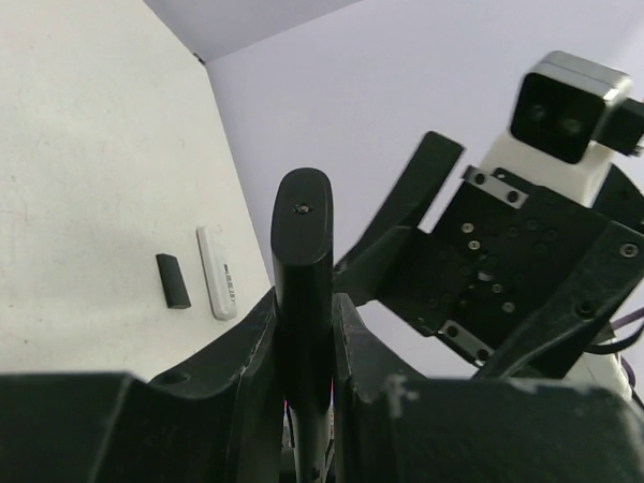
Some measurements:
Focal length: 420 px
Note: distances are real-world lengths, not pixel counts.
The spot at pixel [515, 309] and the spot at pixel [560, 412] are 20 centimeters apart.
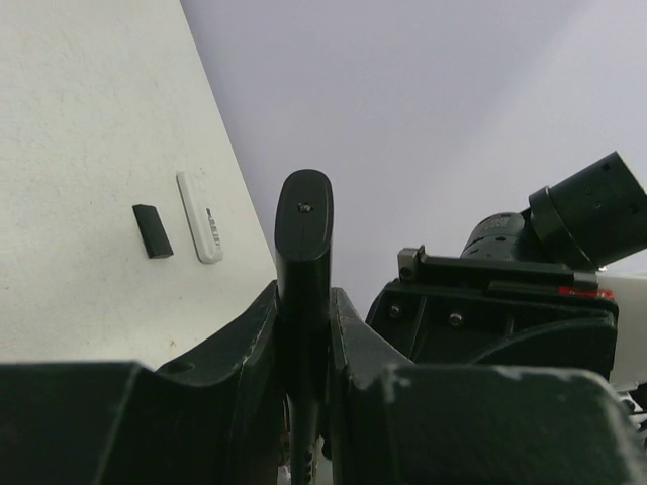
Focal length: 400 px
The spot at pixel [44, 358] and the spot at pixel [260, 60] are 72 centimeters apart.
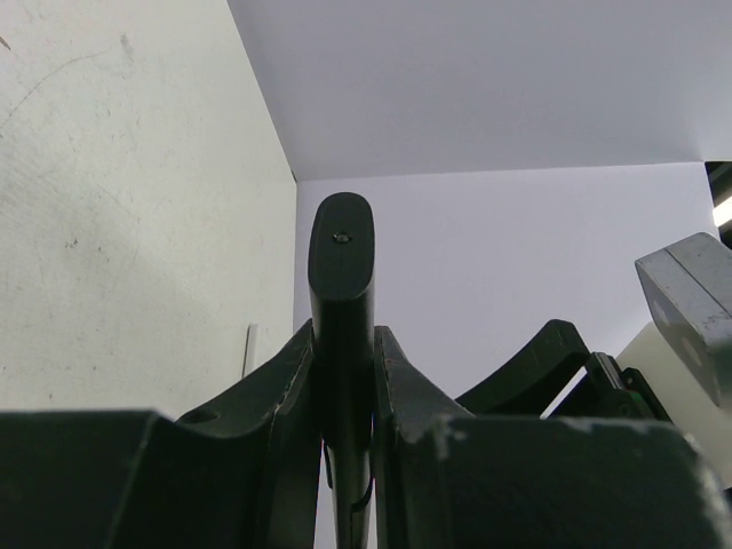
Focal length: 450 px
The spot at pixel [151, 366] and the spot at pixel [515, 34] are 69 centimeters apart.
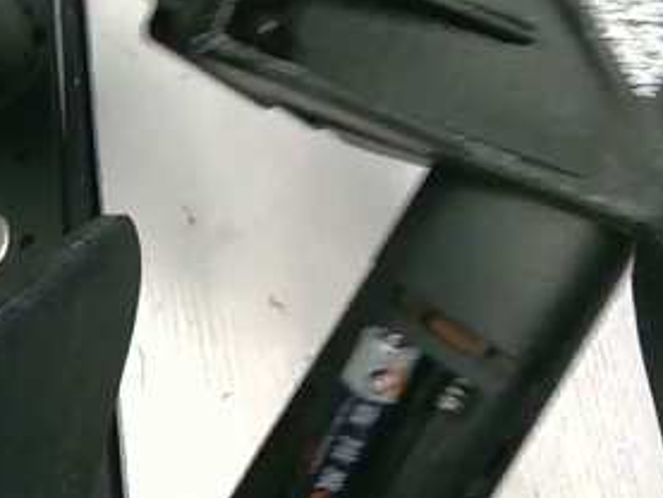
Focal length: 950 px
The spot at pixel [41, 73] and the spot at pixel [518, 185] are 31 centimeters apart.
